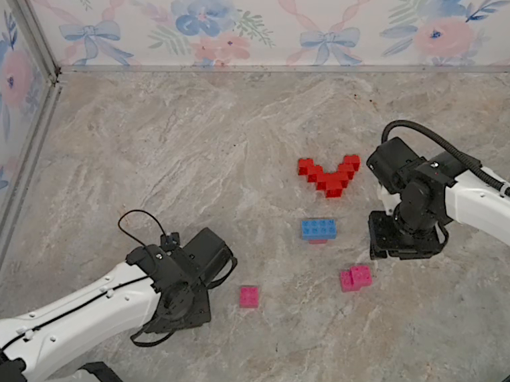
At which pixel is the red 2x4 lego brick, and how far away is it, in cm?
(326, 180), 100.9 cm
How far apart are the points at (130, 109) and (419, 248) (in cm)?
71.3
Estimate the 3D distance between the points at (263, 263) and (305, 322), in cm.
12.6
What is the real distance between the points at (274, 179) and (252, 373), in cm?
36.9
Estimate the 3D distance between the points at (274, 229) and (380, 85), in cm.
46.0
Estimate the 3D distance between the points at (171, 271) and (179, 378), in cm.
29.6
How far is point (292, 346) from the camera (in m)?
0.83
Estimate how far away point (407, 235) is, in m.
0.74
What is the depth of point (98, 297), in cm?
53.3
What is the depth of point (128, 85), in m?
1.20
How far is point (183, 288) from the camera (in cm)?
61.2
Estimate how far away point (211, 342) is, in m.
0.83
